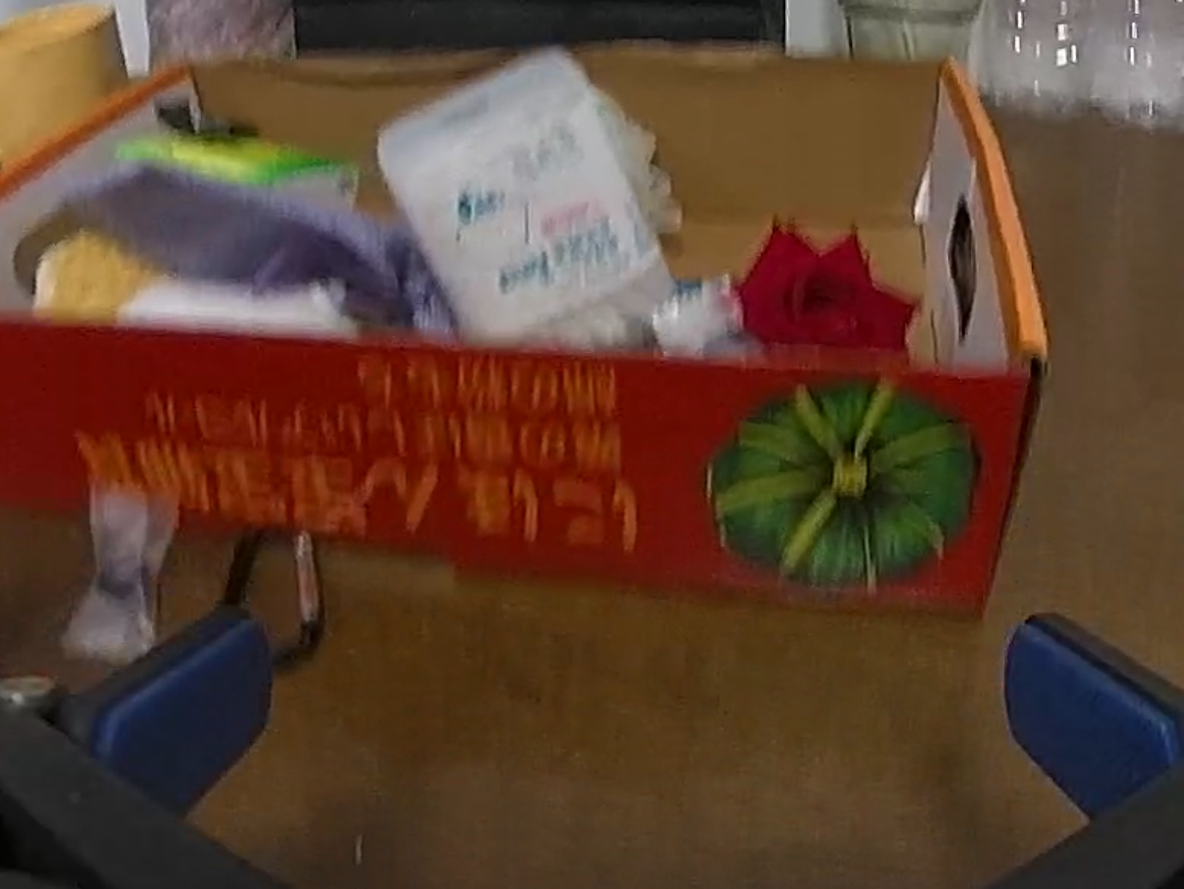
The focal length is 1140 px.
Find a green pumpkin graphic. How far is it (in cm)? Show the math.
Location: (846, 483)
Opposite edges: (706, 484), (976, 484)
Size in pixels = 976 − 706 = 270 px
Actual size ≈ 5.9 cm
Depth = focal length × actual size / size in pixels = 1140 × 5.9 / 270 = 24.9 cm
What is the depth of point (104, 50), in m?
0.57
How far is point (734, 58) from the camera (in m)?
0.42
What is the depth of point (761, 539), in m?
0.26
